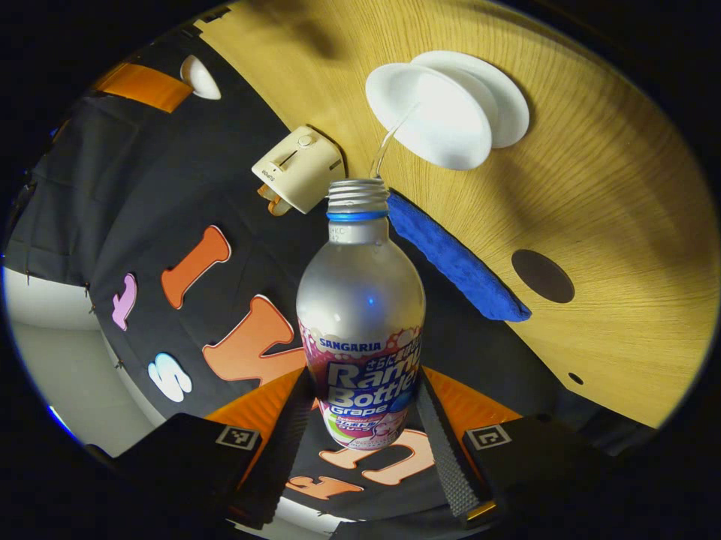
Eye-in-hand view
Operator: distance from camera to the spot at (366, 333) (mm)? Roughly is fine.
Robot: 85 mm
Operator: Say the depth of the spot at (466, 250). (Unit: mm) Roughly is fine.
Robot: 354 mm
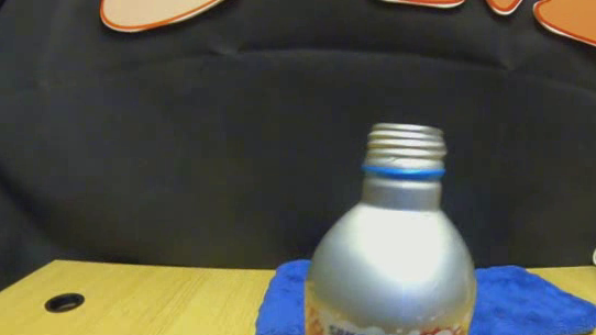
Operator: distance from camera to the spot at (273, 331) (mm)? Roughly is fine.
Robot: 246 mm
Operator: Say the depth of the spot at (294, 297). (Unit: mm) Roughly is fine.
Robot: 299 mm
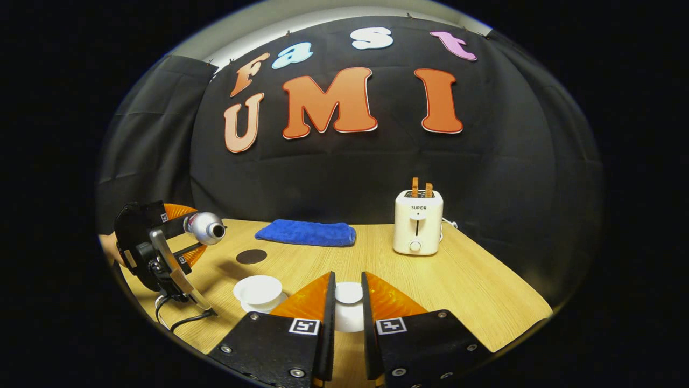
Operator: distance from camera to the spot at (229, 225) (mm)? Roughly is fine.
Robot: 710 mm
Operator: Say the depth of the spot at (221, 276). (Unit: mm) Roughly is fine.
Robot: 299 mm
